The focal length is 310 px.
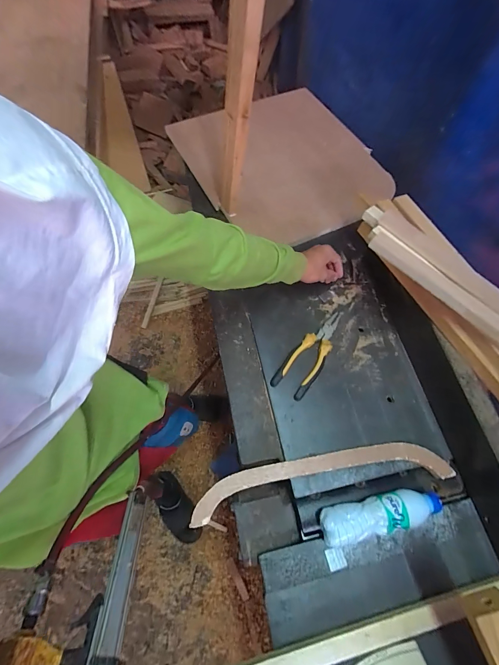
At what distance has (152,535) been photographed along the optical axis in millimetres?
1172

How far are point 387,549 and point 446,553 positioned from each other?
94 mm

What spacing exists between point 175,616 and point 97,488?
0.98 meters

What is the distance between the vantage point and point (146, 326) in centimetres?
155.2

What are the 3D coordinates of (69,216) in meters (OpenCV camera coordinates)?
(-0.118, -0.076, 0.200)

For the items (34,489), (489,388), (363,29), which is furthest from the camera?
(363,29)

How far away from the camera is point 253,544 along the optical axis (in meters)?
0.49

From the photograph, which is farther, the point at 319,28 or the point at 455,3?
the point at 319,28

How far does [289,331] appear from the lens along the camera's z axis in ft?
2.10

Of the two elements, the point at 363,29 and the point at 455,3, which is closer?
the point at 455,3

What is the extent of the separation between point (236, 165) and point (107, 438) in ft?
1.80

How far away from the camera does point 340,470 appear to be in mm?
528

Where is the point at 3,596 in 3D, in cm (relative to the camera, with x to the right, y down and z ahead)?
(-86.4, 92.7, 107.1)

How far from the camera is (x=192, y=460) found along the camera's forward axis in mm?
1281

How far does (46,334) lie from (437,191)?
3.890 ft

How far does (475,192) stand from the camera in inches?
35.76

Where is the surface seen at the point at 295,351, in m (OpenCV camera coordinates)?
(0.090, 0.039, 0.605)

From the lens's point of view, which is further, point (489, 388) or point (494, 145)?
point (494, 145)

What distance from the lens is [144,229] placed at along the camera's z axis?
0.29 m

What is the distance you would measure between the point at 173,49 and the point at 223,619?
321.2 cm

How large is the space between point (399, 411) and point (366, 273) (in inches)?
12.38

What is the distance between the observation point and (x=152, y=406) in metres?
0.61

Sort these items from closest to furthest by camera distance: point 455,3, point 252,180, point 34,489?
point 34,489 < point 252,180 < point 455,3
